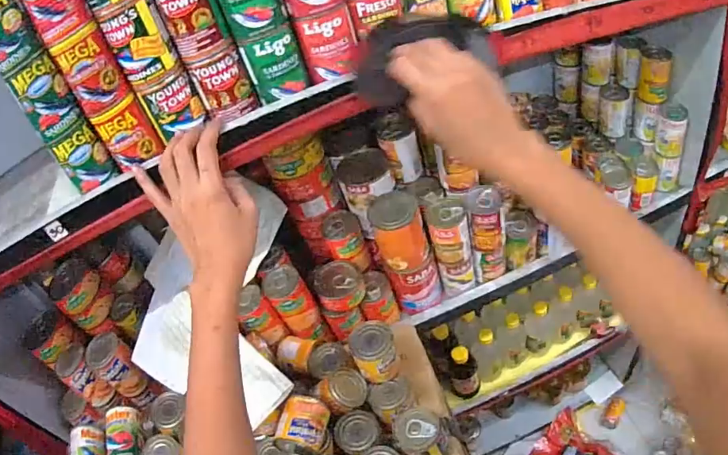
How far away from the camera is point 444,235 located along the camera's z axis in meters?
0.637

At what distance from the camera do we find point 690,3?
1.544 feet

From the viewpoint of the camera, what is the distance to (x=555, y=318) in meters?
0.994

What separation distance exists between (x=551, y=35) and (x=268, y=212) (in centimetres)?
40.3

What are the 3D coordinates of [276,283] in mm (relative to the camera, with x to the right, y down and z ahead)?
(-115, 72, 632)

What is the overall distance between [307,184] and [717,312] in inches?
20.05

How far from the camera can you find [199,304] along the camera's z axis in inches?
15.61

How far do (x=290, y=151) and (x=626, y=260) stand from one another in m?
0.434

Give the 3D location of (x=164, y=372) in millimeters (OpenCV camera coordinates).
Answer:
(-271, 190, 596)

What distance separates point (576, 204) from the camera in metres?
0.347

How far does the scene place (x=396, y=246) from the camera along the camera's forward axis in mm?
627

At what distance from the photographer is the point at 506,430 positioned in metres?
1.318

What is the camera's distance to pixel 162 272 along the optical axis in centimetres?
65.7

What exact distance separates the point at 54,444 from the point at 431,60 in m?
0.879

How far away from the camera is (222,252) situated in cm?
39.8

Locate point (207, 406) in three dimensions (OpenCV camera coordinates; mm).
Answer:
(-122, 136, 345)

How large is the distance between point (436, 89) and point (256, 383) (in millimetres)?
372
